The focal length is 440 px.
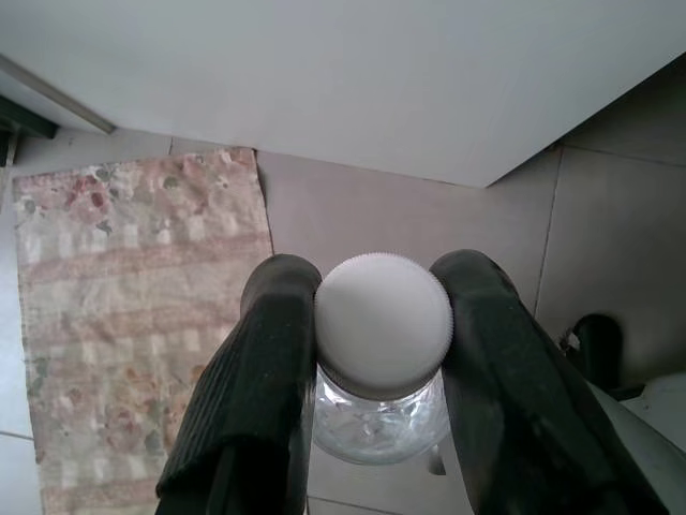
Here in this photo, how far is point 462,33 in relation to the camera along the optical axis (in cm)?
26.8

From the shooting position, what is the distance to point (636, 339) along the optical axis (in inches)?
24.90

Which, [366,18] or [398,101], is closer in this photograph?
[366,18]

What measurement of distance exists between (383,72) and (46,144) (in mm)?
606

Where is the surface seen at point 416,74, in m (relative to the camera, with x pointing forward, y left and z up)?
(0.331, -0.054, 0.140)

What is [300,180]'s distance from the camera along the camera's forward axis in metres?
0.653

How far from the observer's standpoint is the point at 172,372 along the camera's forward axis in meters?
0.655

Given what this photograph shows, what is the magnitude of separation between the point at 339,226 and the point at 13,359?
0.548 m

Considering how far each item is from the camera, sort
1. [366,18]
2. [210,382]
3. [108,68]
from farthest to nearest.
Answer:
[108,68] > [366,18] > [210,382]

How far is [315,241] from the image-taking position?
0.649m

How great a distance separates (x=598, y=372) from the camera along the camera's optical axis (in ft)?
2.028

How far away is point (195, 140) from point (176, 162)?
0.046 meters

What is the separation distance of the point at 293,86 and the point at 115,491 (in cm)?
64.5

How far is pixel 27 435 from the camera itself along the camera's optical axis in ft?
2.173

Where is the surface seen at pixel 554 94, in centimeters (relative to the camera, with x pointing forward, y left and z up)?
(32.4, -15.7, 12.2)

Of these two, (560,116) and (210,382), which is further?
(560,116)

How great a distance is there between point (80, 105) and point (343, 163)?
14.59 inches

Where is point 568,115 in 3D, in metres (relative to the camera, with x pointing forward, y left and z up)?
(0.354, -0.184, 0.117)

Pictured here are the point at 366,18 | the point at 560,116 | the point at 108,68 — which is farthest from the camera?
the point at 108,68

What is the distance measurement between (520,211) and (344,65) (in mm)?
404

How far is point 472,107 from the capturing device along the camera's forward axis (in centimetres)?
37.2

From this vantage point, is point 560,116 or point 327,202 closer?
point 560,116

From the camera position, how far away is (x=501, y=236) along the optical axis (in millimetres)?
637
